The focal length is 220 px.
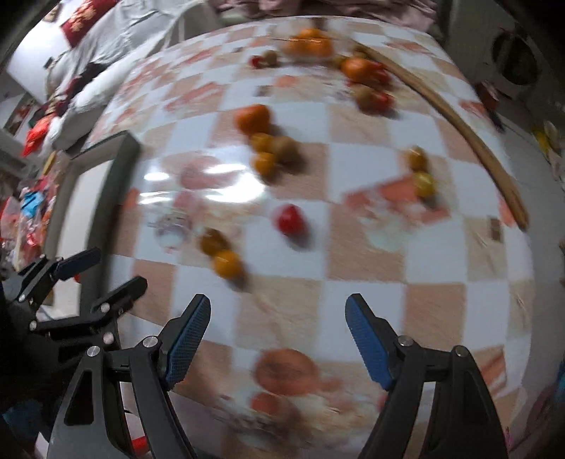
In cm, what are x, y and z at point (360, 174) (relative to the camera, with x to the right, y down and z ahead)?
(7.3, -5.9, 17.6)

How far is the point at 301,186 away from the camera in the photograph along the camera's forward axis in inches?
7.20

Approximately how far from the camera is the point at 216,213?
7.57 inches

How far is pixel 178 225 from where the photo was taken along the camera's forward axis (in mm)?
198

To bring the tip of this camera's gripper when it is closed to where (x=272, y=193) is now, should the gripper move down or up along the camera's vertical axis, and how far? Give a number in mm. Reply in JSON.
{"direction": "up", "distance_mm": 78}

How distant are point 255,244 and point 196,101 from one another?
235 mm

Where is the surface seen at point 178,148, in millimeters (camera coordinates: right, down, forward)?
(-120, -113, 227)

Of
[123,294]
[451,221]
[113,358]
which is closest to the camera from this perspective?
[113,358]

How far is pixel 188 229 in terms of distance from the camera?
195 mm

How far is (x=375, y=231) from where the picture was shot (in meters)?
0.161

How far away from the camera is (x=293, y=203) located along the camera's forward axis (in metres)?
0.180

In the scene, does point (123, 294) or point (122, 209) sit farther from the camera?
point (122, 209)

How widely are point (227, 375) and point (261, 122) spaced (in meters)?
0.225

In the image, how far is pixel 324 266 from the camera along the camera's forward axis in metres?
0.163

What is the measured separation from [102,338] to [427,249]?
238 millimetres

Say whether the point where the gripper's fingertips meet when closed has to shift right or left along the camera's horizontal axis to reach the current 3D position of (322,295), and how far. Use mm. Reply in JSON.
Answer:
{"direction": "right", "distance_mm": 33}

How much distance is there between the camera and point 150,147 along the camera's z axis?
9.54 inches

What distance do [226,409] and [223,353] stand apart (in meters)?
0.055

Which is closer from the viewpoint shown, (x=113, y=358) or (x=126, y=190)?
(x=113, y=358)

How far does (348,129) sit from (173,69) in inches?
15.67

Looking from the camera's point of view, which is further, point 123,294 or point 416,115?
point 416,115

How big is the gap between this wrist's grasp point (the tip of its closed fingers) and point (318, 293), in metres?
0.042

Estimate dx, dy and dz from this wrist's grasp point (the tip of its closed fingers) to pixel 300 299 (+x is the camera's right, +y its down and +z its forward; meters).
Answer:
(0.016, 0.008, 0.031)

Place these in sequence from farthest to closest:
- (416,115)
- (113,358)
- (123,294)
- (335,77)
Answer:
(335,77), (416,115), (123,294), (113,358)

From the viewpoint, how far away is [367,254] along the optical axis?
0.520 feet

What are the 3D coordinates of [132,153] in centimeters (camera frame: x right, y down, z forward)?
(-20.6, -12.5, 24.0)

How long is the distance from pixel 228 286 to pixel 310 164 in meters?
0.128
